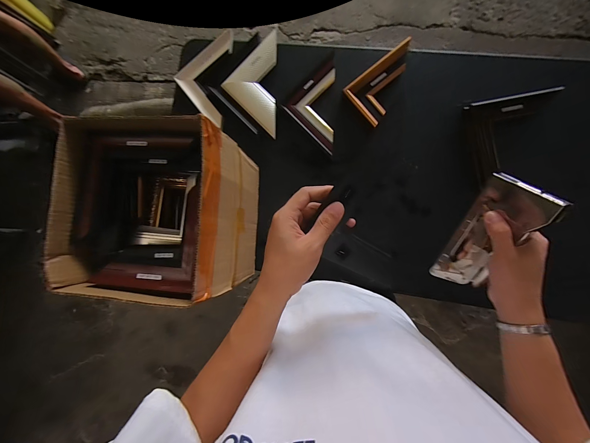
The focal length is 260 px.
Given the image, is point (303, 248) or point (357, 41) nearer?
point (303, 248)

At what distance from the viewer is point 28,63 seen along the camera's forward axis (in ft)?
4.80

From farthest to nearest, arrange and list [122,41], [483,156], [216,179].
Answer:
1. [122,41]
2. [483,156]
3. [216,179]

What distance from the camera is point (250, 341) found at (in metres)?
0.28

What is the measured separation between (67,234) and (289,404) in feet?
1.44

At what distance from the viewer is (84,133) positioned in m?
0.43

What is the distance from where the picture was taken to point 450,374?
291 millimetres

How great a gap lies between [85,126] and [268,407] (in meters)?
0.50

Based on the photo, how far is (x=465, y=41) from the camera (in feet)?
4.23

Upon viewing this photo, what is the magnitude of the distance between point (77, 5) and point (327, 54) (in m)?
1.98

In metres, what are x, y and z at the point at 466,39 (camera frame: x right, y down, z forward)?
(0.859, -0.914, 1.284)

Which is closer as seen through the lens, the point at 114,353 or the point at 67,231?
the point at 67,231

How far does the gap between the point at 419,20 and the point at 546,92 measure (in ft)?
3.65

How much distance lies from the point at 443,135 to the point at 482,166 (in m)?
0.28

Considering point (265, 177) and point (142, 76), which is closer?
point (265, 177)

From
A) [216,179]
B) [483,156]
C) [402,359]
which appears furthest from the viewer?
[483,156]

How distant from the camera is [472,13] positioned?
4.314ft

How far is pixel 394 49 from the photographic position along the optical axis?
608 mm

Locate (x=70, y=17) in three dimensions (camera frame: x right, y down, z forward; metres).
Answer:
(-1.394, -1.267, 1.586)

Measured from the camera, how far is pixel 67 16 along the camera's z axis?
1.59m

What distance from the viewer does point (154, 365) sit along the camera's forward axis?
1.43 meters

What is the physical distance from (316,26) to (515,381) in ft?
5.57

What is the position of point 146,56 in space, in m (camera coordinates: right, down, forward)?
(-0.882, -0.978, 1.515)
